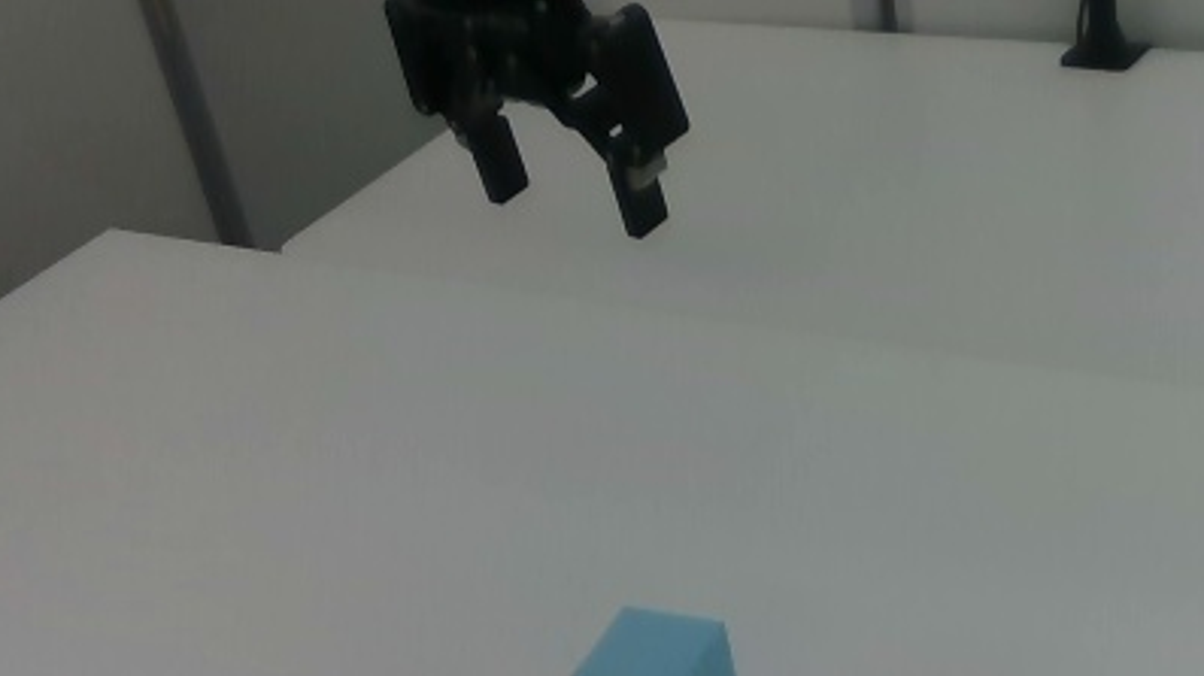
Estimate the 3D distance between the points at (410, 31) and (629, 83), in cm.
13.0
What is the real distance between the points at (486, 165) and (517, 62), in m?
0.091
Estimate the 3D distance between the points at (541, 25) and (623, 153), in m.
0.062
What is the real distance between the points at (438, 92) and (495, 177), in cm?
4.6
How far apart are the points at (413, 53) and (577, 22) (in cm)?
10.6
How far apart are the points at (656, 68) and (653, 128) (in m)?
0.025
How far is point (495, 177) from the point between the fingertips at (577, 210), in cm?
4.6
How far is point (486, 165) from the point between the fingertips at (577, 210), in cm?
4.9
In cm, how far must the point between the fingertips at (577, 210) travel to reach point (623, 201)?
5.1
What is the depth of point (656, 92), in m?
0.775
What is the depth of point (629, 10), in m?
0.755
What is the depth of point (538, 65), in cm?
77.7
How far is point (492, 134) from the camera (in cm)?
85.4
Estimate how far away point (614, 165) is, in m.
0.790
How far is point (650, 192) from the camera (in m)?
0.801
